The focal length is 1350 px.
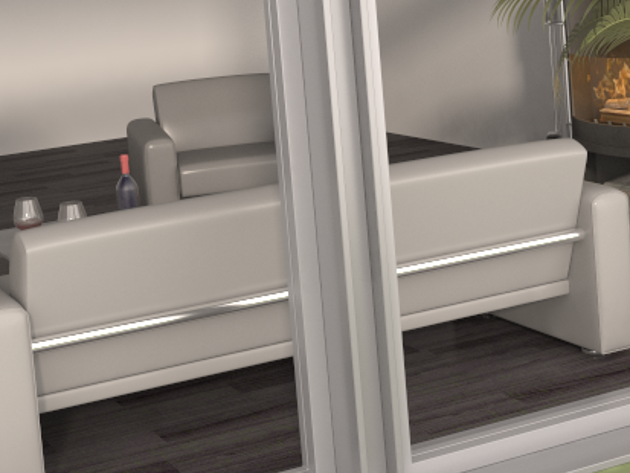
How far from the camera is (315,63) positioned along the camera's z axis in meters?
3.21

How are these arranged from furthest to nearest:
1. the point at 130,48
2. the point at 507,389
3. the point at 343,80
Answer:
1. the point at 130,48
2. the point at 507,389
3. the point at 343,80

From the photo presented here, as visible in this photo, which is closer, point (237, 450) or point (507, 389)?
point (237, 450)

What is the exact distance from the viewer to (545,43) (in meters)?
7.70

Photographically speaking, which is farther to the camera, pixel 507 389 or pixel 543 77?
pixel 543 77

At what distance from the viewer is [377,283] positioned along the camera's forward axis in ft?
11.0

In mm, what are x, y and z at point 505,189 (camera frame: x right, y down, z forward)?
(568, -144, 4135)

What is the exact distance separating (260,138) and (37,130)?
3.45 metres

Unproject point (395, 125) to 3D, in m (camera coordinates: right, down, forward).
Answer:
(0.55, -0.75, 9.28)

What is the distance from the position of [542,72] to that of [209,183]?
2490 millimetres

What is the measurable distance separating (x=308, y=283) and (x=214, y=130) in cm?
352

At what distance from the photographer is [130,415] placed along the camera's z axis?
4.19m

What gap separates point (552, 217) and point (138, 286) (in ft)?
4.52

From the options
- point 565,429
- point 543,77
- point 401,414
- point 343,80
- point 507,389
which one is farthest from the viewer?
point 543,77

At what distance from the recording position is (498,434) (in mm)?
3663

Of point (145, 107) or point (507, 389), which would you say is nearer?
point (507, 389)

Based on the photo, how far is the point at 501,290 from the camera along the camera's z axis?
170 inches

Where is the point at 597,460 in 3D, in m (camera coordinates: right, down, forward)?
(0.71, 0.55, 3.61)

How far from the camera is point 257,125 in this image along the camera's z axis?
22.4 ft

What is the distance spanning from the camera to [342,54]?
3224mm

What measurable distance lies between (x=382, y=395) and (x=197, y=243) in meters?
0.65

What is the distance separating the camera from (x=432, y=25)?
8.66m

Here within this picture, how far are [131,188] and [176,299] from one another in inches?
60.7
